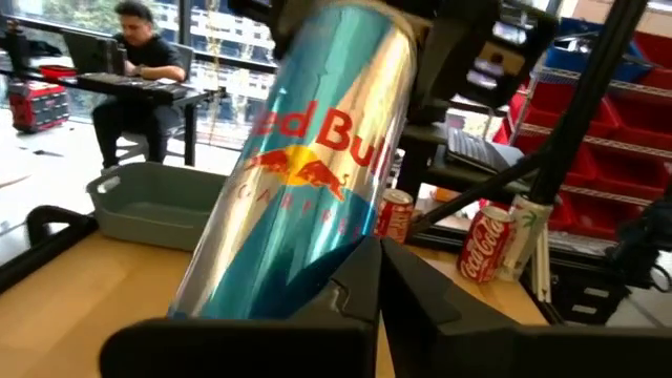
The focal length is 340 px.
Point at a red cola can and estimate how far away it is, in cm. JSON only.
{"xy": [490, 230], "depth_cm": 54.2}
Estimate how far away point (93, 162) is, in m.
2.667
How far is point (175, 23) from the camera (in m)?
2.985
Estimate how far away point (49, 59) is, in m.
1.906
